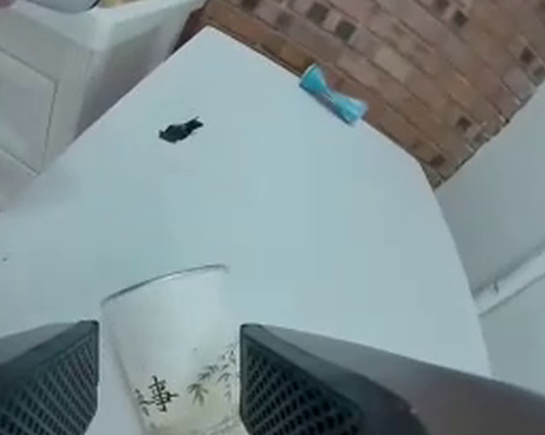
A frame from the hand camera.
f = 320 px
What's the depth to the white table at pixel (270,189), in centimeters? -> 35.6 cm
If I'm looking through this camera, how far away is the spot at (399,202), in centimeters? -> 55.9 cm
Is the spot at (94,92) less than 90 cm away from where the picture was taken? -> yes
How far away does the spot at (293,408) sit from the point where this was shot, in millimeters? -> 89 mm
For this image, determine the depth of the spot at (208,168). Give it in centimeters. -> 31.5 cm
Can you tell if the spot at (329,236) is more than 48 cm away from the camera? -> no
